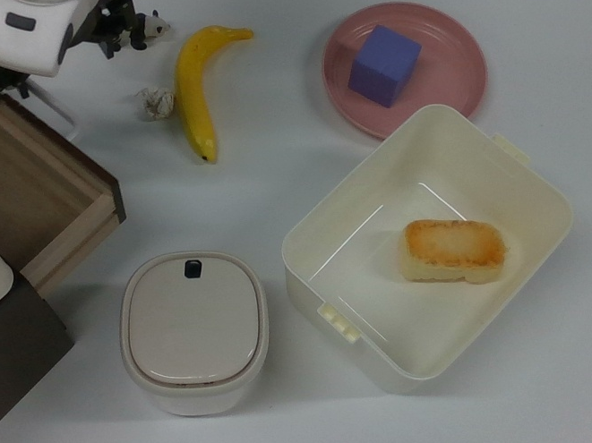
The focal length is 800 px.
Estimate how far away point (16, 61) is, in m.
0.594
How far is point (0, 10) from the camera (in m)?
0.591
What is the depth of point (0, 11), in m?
0.591
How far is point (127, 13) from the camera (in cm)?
74.3
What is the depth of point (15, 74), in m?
0.736
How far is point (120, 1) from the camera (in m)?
0.723
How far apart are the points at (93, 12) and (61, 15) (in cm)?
7.3
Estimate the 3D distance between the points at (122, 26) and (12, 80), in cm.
11.7
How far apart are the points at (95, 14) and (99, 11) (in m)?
0.042
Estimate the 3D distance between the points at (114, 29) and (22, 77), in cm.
9.8
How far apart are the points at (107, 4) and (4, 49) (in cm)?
15.6
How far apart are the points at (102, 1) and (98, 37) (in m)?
0.036
